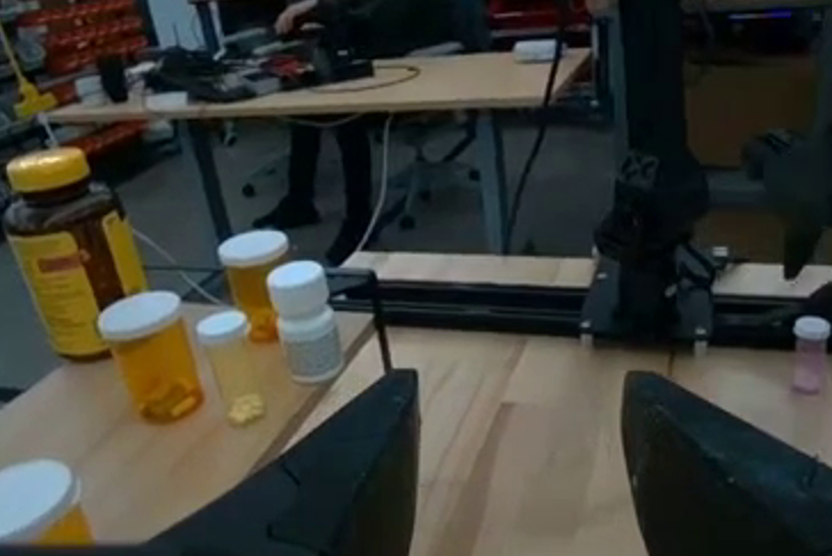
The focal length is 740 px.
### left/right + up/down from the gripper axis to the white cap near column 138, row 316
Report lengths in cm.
Go 19.4 centimetres left and 10.3 centimetres down.

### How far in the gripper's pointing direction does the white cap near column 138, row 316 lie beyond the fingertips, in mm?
The white cap near column 138, row 316 is 281 millimetres ahead.

